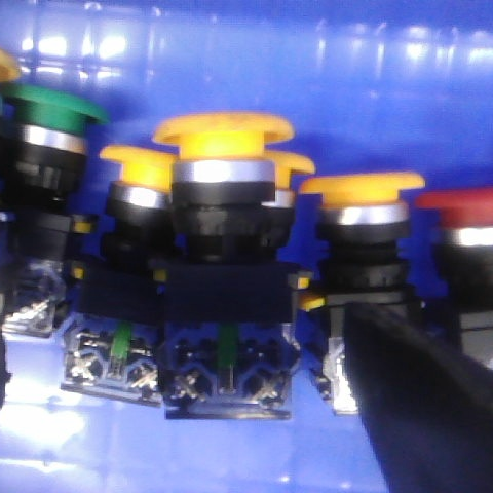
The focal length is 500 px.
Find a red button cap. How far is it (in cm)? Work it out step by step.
Pixel: (465, 200)
Edges: (457, 189), (459, 227)
Apparent span = √((459 − 457)² + (227 − 189)²) = 38 px
Physical span ≈ 1.2 cm
Depth = focal length × physical span ÷ apparent span = 500 × 1.2 ÷ 38 = 15.8 cm
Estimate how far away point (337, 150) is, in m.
0.186
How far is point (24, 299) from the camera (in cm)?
15.9
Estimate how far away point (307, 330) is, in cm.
17.8
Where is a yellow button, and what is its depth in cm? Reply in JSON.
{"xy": [222, 128], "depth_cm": 13.0}
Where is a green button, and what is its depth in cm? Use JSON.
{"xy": [54, 108], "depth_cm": 15.7}
